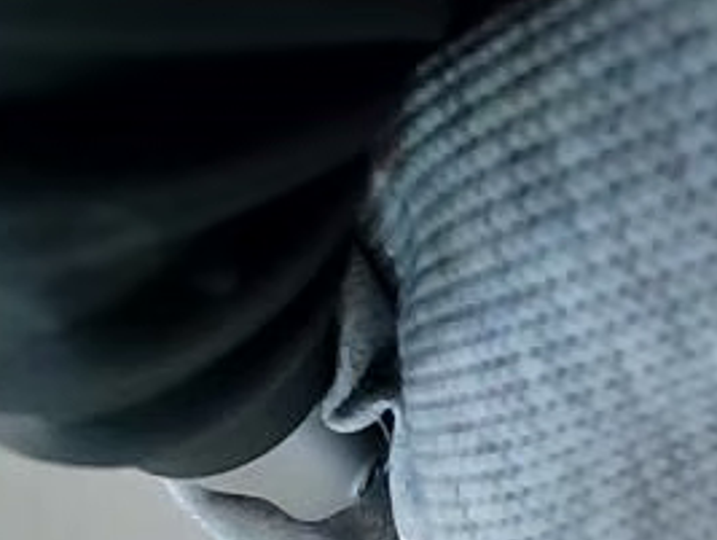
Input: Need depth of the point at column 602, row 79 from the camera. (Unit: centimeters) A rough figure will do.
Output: 7
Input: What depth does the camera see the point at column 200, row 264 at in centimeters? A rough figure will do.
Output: 7
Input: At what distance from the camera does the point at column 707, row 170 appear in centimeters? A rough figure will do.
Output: 7
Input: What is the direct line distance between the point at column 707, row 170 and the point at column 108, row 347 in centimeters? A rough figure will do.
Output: 5
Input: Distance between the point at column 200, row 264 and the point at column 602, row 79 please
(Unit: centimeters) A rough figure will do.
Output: 4
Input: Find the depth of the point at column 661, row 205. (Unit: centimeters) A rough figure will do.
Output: 7
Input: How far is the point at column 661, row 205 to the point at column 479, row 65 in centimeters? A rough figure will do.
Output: 2
